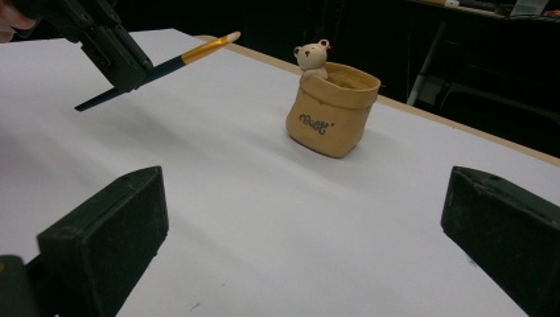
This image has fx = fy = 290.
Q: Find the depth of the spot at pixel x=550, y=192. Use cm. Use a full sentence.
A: The distance from the camera to the spot at pixel x=550, y=192 is 30.1 cm.
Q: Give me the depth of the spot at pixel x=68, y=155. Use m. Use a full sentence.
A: The estimated depth of the spot at pixel x=68, y=155 from the camera is 0.251 m.
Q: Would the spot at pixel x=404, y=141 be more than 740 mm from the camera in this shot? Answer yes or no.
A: No
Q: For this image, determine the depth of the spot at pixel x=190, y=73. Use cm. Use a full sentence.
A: In camera coordinates, the spot at pixel x=190, y=73 has a depth of 44.3 cm.
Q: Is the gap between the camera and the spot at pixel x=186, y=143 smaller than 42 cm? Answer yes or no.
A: Yes
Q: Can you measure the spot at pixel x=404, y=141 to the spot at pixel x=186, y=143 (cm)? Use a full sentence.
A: The distance of the spot at pixel x=404, y=141 from the spot at pixel x=186, y=143 is about 25.3 cm.
